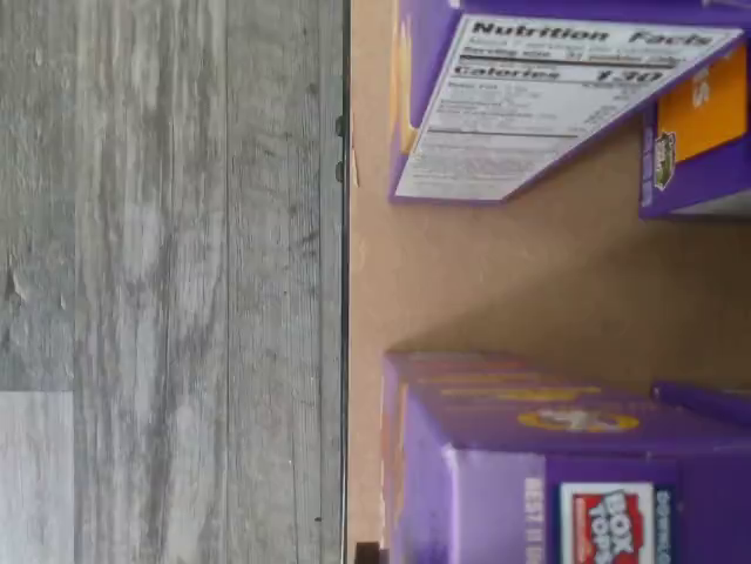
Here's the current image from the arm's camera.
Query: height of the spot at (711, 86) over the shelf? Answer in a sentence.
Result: Its height is 6.2 centimeters.
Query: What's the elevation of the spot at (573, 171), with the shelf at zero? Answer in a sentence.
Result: Its height is 0.0 centimeters.
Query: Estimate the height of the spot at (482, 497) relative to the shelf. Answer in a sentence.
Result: It's 20.1 centimeters up.
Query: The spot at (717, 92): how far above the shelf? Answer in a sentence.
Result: It's 6.6 centimeters up.
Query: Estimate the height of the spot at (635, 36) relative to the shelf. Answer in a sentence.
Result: Its height is 19.1 centimeters.
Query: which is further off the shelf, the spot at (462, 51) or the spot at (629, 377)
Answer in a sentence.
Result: The spot at (462, 51) is higher.
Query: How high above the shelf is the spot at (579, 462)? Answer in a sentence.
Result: Its height is 20.1 centimeters.
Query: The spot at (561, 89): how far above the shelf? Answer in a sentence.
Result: Its height is 16.4 centimeters.
